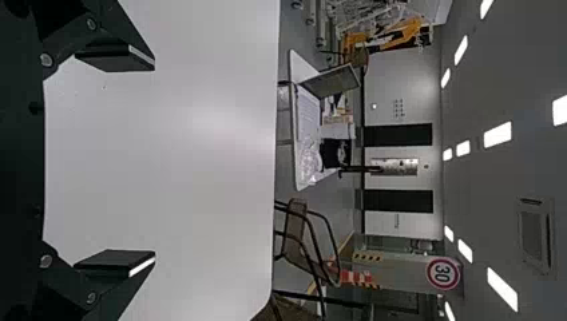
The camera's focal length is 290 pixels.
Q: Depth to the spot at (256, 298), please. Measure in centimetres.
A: Roughly 64 centimeters
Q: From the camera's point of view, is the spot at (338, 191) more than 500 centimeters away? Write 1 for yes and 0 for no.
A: 1
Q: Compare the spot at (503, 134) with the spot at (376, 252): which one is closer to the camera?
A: The spot at (503, 134)
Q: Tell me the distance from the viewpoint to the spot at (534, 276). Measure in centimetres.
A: Roughly 350 centimeters
